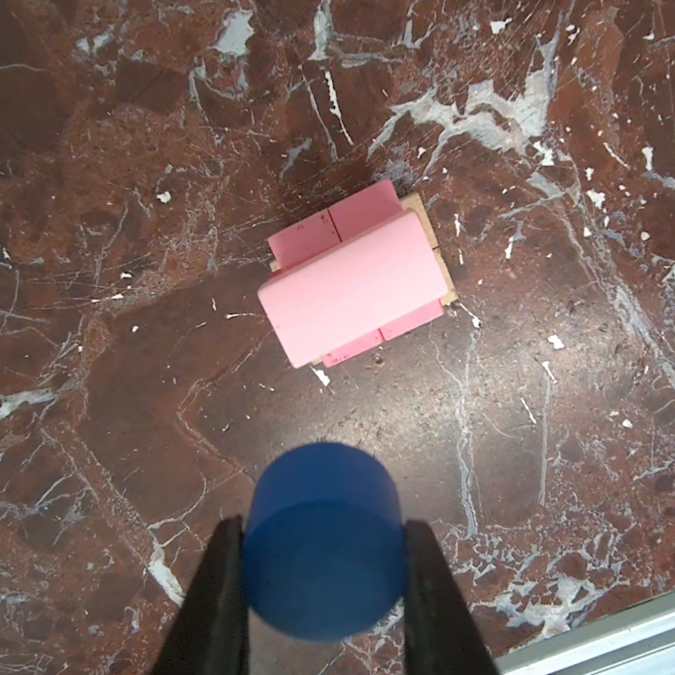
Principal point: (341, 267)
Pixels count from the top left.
Taking the camera as the origin, where is the pale pink bar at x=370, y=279? Express it as x, y, z in millimeters along x right, y forward, z up.
=> (10, 170, -3)
position of the blue disc wrt camera, x right, y forward, z up, units millimeters?
=> (-3, 84, -46)
